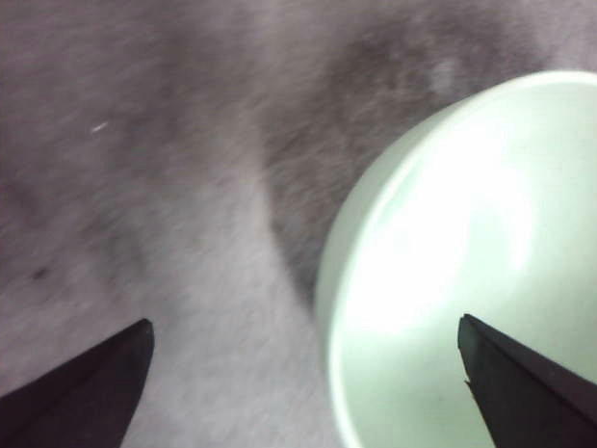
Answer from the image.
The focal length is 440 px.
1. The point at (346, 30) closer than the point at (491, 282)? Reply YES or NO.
YES
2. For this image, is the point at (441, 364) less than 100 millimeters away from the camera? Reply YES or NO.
NO
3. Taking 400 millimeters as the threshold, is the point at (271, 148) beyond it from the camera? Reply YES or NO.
NO
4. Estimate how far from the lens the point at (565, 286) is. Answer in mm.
approx. 181 millimeters
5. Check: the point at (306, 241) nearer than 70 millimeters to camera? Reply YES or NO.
NO
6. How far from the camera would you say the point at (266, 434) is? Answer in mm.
approx. 171 millimeters
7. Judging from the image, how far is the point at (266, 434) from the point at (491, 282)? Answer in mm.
approx. 110 millimeters
